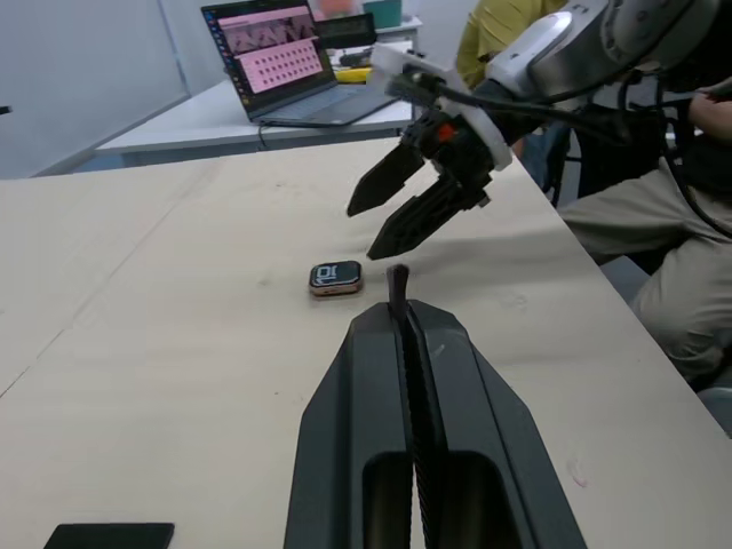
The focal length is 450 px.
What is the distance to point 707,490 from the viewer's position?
0.592 feet

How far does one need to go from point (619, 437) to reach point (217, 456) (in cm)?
19.3

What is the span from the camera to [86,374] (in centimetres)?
28.6

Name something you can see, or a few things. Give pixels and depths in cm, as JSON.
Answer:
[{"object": "seated person", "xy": [674, 262], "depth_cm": 87.2}, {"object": "laptop", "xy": [300, 64], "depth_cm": 108.6}]

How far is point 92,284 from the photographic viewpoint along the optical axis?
1.258ft

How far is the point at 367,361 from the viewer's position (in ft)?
0.23

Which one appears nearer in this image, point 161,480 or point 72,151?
point 161,480

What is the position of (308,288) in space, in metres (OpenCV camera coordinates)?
(-0.043, 0.011, 0.342)

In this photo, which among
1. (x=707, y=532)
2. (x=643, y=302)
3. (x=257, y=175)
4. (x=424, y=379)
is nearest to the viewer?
(x=424, y=379)

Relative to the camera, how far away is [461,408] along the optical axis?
0.07 m

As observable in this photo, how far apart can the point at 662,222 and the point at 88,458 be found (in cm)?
103.5

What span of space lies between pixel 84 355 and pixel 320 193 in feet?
0.93

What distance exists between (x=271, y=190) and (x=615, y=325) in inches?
15.24

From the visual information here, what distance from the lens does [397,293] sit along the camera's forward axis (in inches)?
3.67

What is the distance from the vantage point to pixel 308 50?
1.10m

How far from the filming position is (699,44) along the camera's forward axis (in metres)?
0.26

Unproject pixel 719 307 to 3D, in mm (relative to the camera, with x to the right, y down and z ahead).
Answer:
(652, 59, 808)

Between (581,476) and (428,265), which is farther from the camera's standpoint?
(428,265)
